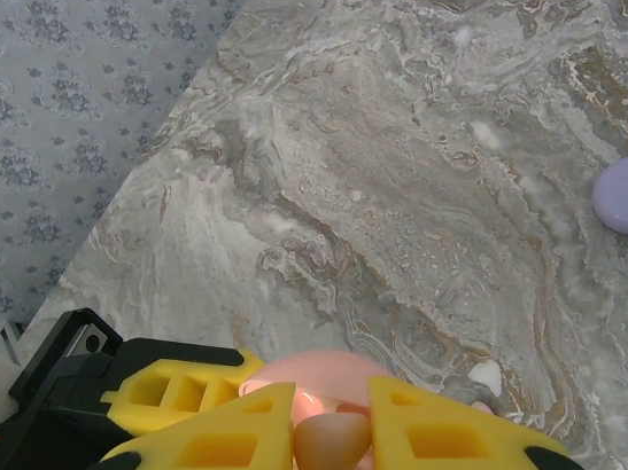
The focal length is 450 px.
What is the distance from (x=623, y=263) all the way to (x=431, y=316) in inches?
4.76

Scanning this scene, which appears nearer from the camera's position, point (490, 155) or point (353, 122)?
point (490, 155)

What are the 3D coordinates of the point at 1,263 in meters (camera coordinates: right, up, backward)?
(-0.416, -0.037, -0.604)

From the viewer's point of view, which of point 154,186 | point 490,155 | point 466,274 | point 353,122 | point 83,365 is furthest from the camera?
point 154,186

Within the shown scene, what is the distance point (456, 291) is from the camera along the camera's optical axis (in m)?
0.31

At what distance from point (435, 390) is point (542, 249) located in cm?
11.5

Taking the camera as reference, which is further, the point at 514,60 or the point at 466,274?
the point at 514,60

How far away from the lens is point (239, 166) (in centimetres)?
49.1

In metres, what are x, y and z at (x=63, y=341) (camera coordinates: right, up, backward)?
(-0.086, -0.036, -0.155)

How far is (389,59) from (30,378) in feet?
1.30

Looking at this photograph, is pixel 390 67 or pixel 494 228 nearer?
pixel 494 228

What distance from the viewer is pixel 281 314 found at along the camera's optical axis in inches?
14.94

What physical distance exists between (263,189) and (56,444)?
0.34m

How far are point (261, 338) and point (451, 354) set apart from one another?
6.41 inches

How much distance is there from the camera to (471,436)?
70 millimetres

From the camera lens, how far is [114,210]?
0.60m

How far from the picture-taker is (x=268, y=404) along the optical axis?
0.08 metres

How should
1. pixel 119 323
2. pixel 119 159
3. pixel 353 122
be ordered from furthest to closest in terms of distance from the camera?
1. pixel 119 159
2. pixel 119 323
3. pixel 353 122

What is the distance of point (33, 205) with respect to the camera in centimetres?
60.5

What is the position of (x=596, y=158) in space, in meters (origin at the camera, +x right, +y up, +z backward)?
(0.187, 0.050, -0.288)

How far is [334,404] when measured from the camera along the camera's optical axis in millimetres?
101

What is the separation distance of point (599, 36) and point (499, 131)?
0.323ft

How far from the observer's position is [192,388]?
131 millimetres
